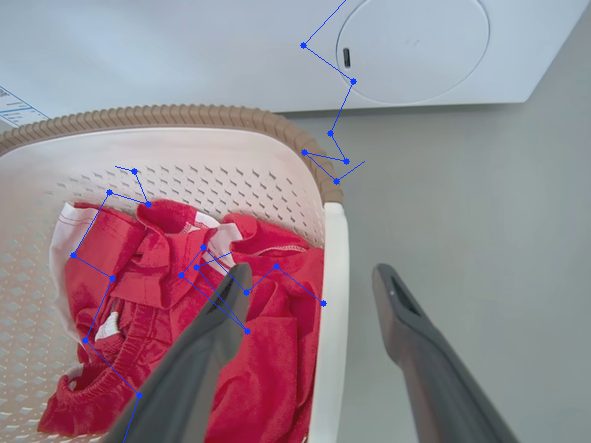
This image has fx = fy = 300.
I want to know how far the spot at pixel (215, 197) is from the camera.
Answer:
About 251 millimeters
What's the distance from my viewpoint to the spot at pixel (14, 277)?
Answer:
About 226 millimeters
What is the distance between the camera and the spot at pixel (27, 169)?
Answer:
About 220 millimeters
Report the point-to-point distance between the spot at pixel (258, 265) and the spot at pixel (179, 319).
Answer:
About 71 millimeters
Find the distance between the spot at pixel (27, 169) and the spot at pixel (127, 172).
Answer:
About 63 millimeters
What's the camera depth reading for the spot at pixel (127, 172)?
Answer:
About 240 millimeters
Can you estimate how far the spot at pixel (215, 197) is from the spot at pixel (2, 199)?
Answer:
About 143 millimeters
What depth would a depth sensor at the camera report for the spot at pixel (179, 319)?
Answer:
About 228 millimeters
